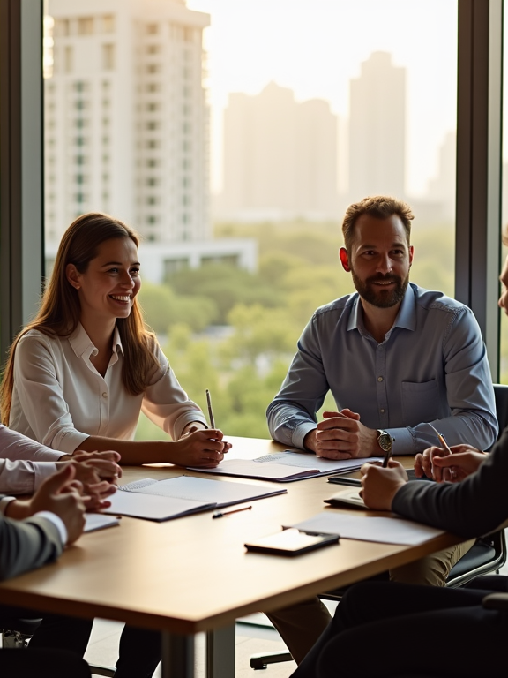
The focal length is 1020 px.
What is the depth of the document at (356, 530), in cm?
202.1
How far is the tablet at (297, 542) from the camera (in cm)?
188.9
